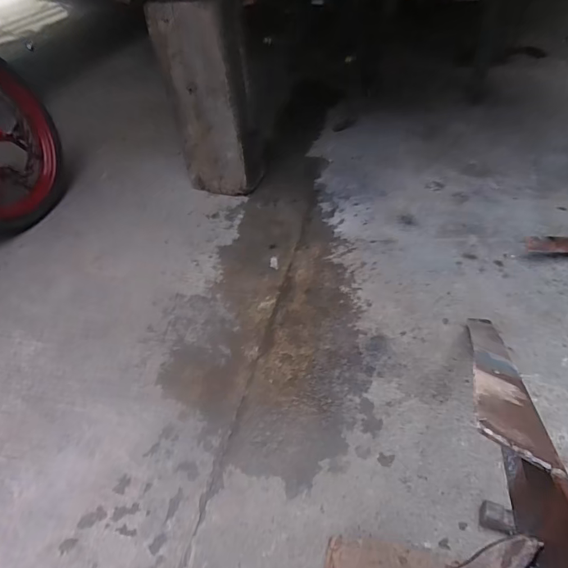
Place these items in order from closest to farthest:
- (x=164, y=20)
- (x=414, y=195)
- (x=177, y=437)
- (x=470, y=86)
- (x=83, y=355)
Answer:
(x=177, y=437), (x=83, y=355), (x=164, y=20), (x=414, y=195), (x=470, y=86)

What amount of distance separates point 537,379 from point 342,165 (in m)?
0.940

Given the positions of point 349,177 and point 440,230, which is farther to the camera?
point 349,177

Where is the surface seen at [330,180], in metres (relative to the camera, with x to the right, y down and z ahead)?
(0.161, -0.350, 1.361)

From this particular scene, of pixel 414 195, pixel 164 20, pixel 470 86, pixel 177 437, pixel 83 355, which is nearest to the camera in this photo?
pixel 177 437

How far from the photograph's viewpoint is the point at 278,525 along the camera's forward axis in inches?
24.75

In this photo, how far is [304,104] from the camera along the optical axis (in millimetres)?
1803

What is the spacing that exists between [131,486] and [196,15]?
1.069 metres

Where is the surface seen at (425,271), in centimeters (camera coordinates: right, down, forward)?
(36.4, -3.2, 100.4)

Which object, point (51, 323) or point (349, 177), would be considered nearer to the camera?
point (51, 323)

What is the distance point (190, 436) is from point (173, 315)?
32.0cm

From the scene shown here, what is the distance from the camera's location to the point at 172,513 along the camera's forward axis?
654 millimetres

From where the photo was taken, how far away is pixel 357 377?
2.665 feet

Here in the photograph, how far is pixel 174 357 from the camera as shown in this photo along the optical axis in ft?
2.899

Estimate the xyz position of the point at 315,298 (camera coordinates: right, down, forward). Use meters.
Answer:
(0.079, 0.036, 0.979)

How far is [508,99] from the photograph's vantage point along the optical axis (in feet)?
5.600

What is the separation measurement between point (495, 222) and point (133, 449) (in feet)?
3.549

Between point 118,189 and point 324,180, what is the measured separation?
713mm

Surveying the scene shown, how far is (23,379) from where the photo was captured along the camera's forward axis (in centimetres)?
85.4

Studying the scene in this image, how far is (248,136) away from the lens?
1223mm

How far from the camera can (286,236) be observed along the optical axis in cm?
115.8

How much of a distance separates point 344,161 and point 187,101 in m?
0.566

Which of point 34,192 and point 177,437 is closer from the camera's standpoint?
point 177,437
